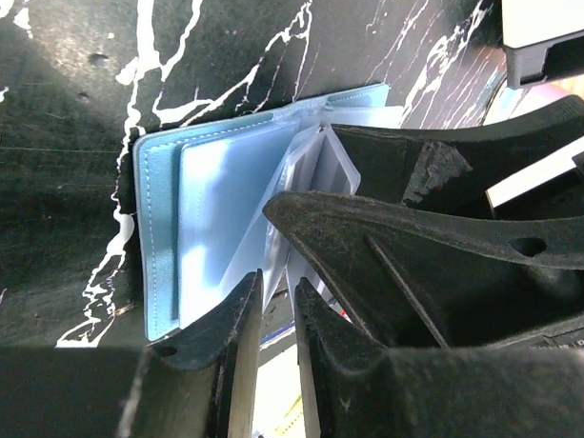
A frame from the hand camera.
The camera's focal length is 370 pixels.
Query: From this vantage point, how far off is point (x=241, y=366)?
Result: It's 8.0 cm away.
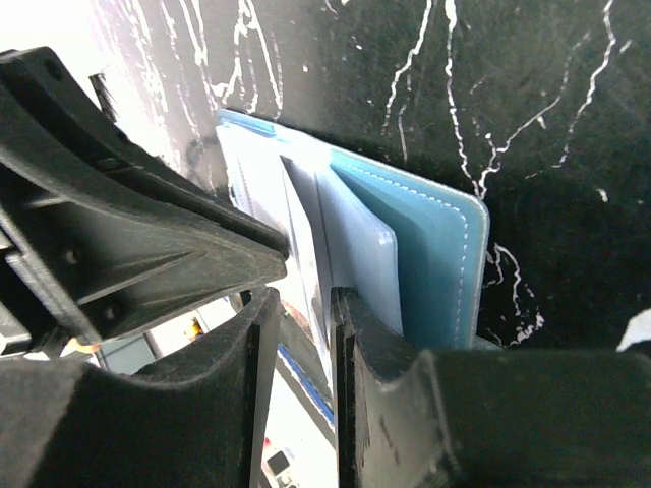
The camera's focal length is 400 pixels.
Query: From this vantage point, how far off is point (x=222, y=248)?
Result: It's 15.6 cm away.
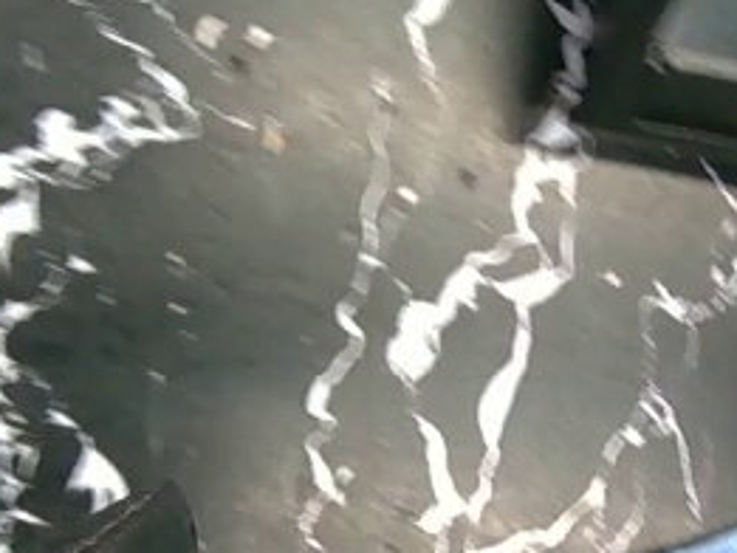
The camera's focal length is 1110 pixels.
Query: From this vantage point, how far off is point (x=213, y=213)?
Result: It's 28.6 cm away.
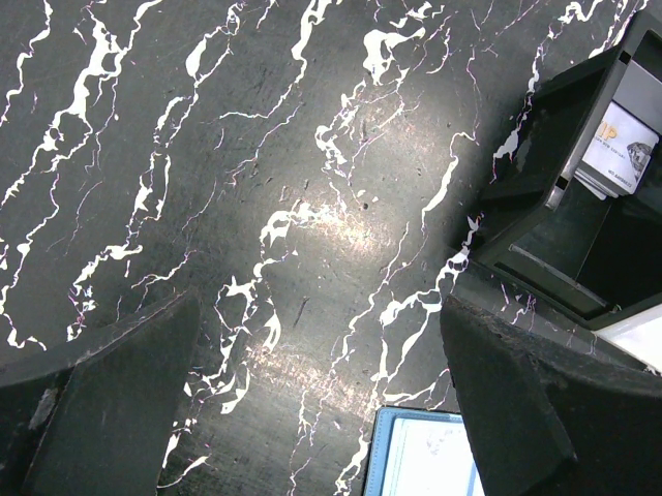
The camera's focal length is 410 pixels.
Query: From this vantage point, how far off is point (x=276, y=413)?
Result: It's 29.0 cm away.
